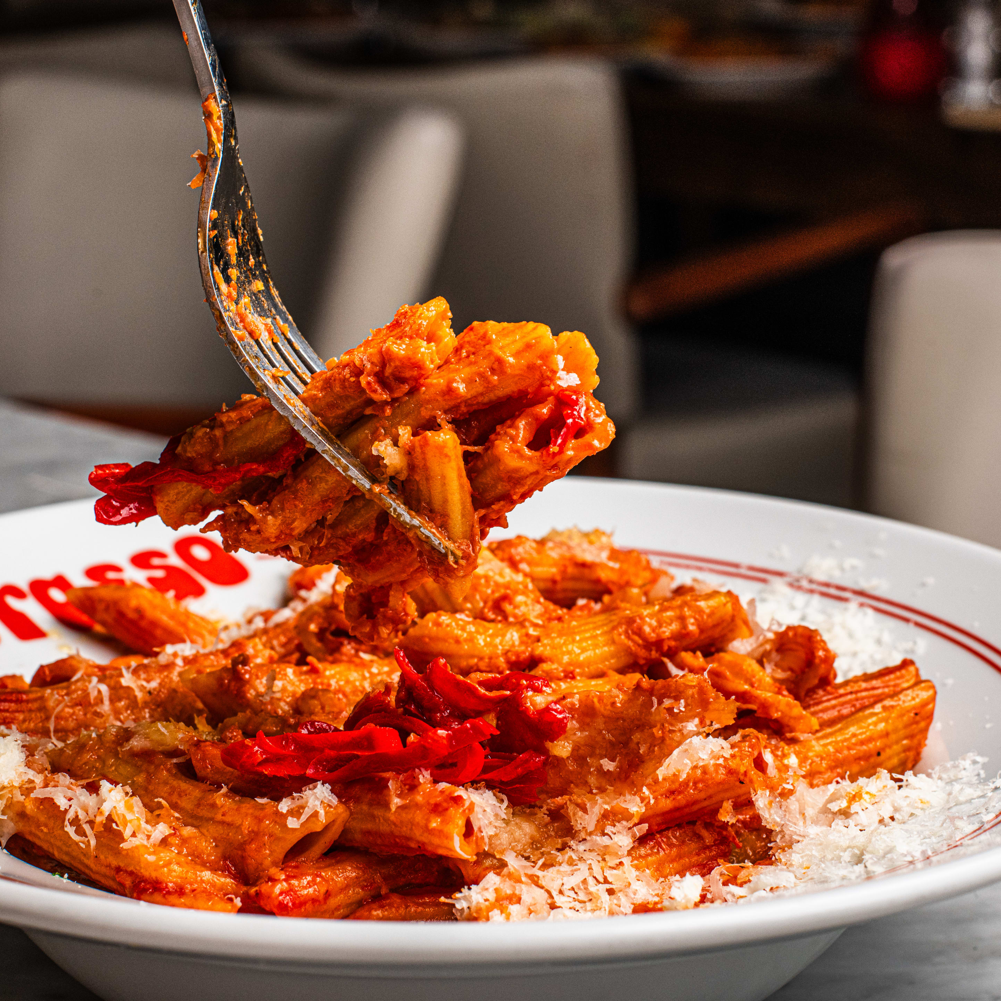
(1) What's the range from the camera to the point at (14, 636)?
A: 80.9 cm
B: 48.1 cm
Solution: B
(2) the depth at the rigatoni pasta seen at (417, 675)?
A: 106.9 cm
B: 65.9 cm
C: 25.0 cm
D: 40.6 cm
Solution: D
(3) What's the as-the-crow-flies distance from the roasted red pepper seen at (426, 741) to the pasta on fork seen at (405, 435)?
A: 5.2 cm
B: 2.6 cm
Solution: A
